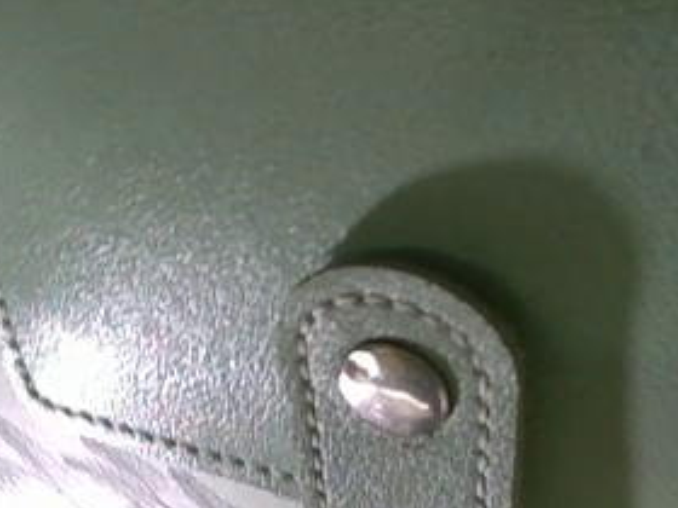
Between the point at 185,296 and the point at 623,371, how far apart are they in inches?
1.57

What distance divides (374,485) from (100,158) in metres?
0.04

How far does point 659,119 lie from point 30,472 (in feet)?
0.38

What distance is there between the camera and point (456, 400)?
0.08 m

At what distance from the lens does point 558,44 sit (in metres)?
0.07

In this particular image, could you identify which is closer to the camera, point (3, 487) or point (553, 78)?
point (553, 78)

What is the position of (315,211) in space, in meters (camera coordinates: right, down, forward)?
(-0.002, -0.004, 0.080)

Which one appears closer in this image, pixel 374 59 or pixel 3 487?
pixel 374 59

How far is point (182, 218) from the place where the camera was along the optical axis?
0.282 feet

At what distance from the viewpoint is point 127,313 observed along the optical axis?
0.308 ft

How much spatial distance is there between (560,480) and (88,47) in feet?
0.18

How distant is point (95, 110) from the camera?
8.5 cm

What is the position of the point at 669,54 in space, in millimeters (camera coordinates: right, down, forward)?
(22, -13, 64)

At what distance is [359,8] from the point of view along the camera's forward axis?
0.07 meters

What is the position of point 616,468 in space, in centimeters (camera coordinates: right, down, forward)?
(2.3, 1.8, 8.1)

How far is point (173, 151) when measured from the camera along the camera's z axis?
0.08 metres

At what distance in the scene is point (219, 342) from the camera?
91mm

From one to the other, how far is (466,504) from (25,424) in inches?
3.31

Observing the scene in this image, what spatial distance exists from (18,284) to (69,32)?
3.0 centimetres

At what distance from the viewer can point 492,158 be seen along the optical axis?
0.07m
